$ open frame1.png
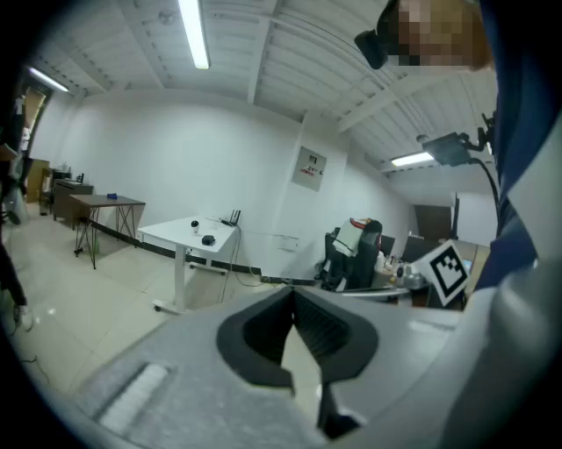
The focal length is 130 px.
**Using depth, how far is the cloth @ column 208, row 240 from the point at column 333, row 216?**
approx 5.9 feet

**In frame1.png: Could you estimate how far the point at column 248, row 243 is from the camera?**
Depth: 6.3 feet.

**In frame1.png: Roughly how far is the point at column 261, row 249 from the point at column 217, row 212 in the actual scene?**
Around 2.8 feet.

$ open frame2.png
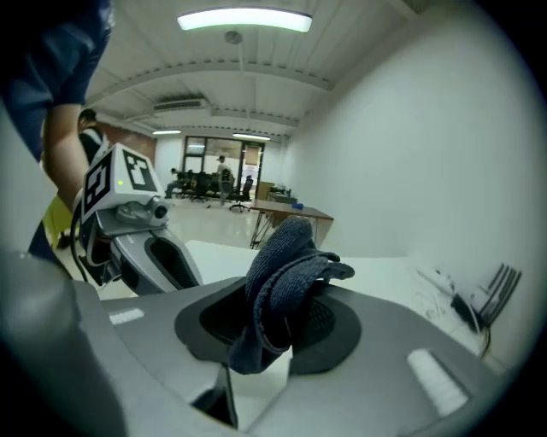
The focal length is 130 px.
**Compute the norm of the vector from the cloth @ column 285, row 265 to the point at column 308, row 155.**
Estimated: 8.7 feet.

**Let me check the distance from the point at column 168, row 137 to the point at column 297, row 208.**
Just about 16.5 feet.

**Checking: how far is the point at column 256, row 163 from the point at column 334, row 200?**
~11.6 feet

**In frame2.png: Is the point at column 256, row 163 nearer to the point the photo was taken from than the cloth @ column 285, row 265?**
no

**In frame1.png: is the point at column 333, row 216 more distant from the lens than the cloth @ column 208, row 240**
yes

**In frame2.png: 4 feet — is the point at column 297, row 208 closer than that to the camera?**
no

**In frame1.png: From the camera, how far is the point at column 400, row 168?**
It's about 7.3 feet away.

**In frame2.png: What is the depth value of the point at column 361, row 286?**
Approximately 1.1 feet.

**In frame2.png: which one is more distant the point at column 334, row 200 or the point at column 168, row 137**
The point at column 168, row 137 sits farther back.

